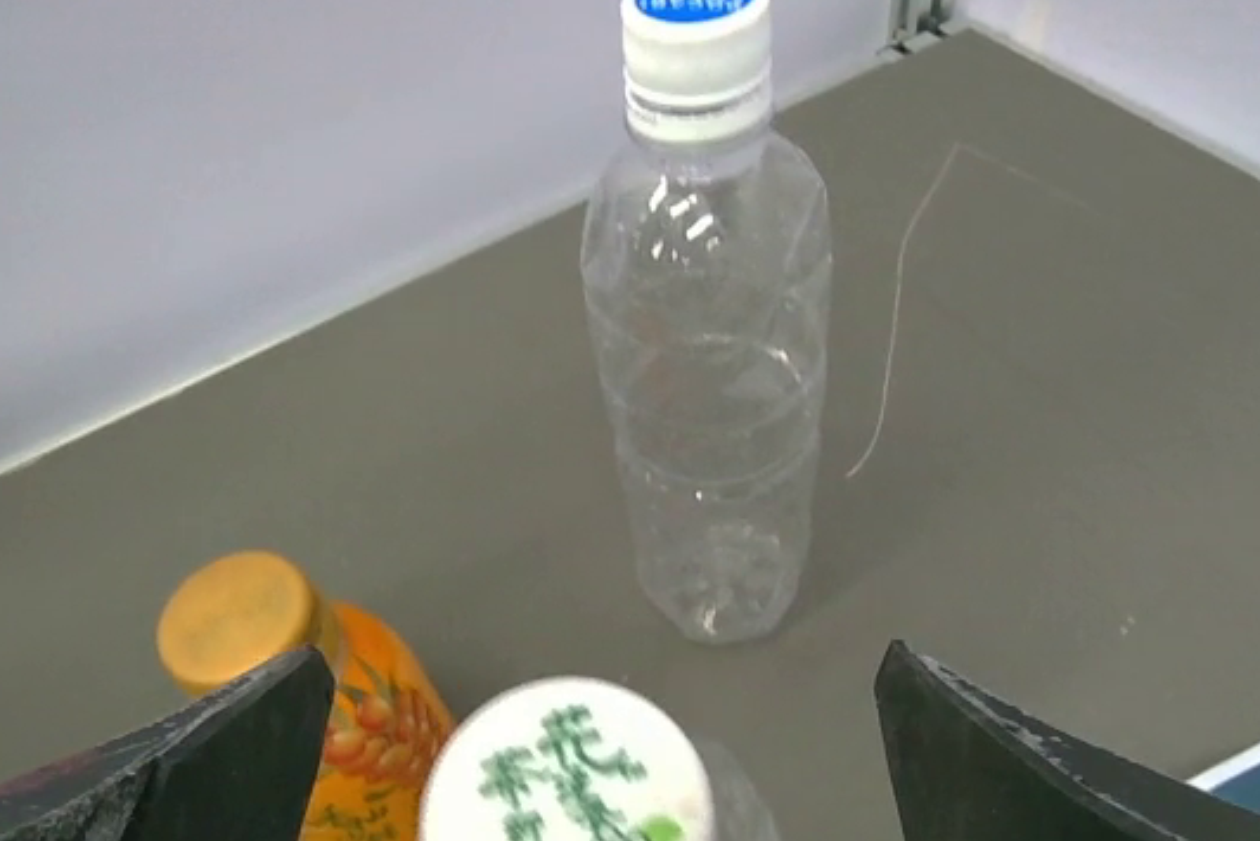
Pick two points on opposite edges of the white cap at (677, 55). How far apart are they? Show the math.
Real span ≈ 2.9 cm
Opposite edges: (624, 55), (770, 55)
Apparent span = 770 - 624 = 146 px
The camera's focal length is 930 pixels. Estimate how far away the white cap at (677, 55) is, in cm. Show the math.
Depth = focal length · real span / apparent span = 930 · 2.9 / 146 = 18.5 cm
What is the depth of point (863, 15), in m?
0.605
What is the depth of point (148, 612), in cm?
38.1
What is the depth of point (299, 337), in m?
0.471
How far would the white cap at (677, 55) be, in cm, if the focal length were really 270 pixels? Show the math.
Depth = focal length · real span / apparent span = 270 · 2.9 / 146 = 5.4 cm
